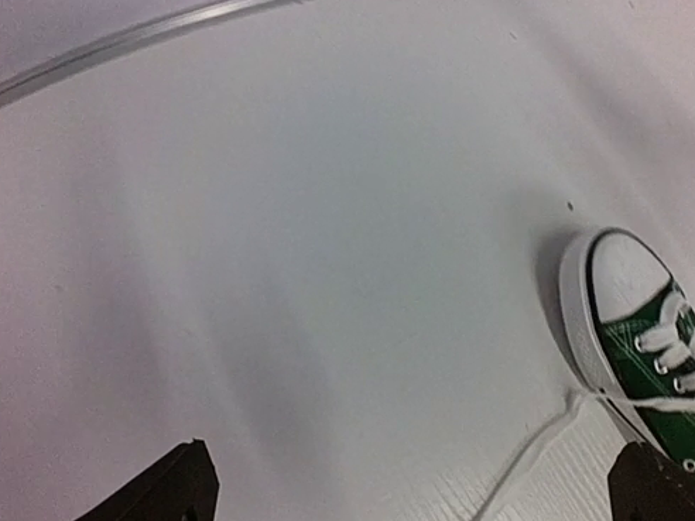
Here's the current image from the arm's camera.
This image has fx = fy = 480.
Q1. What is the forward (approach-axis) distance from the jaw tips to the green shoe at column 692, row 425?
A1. 0.095 m

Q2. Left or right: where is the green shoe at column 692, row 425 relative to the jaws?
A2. right

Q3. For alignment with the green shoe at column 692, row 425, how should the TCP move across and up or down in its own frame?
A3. right by 0.154 m / down by 0.110 m

